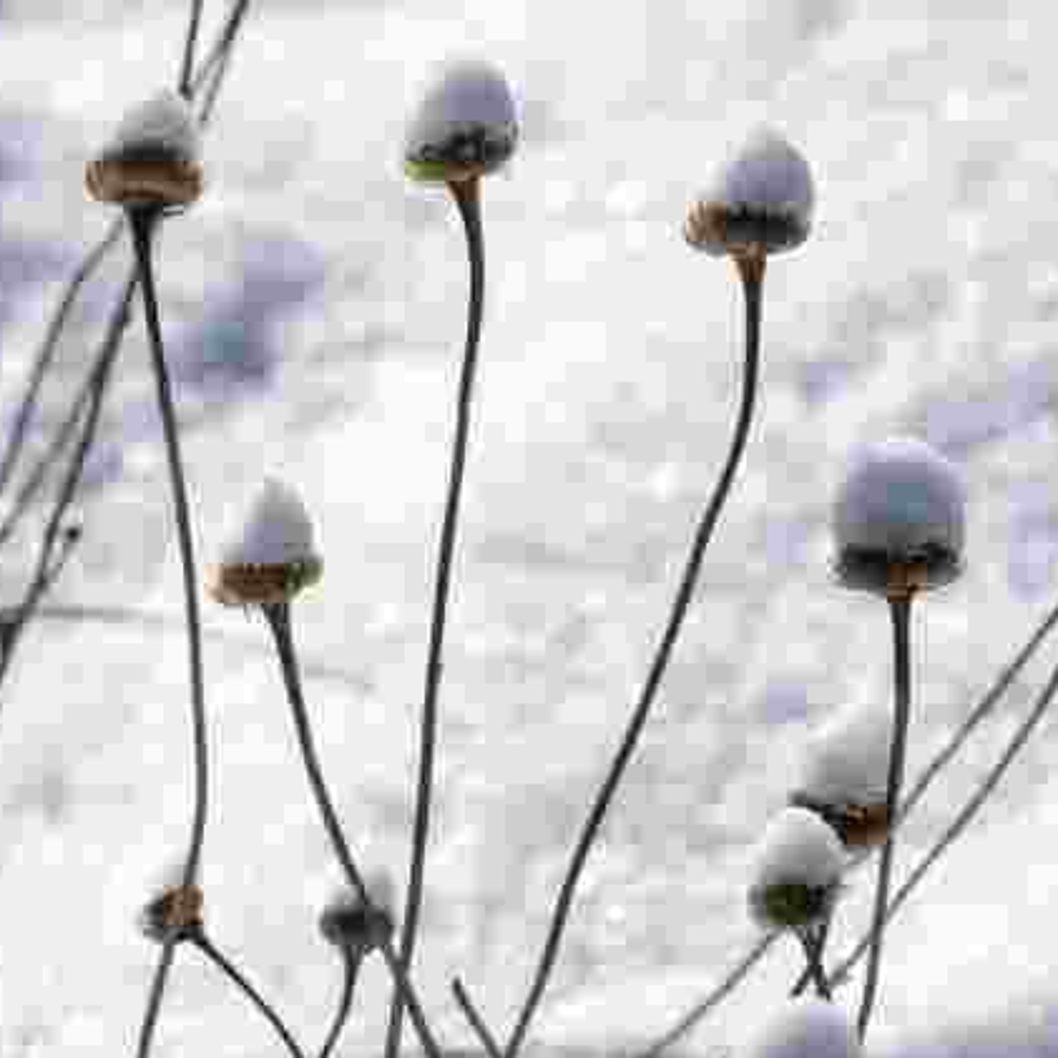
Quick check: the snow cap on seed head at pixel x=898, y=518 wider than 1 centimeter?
yes
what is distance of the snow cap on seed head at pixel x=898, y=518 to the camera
65.8 centimeters
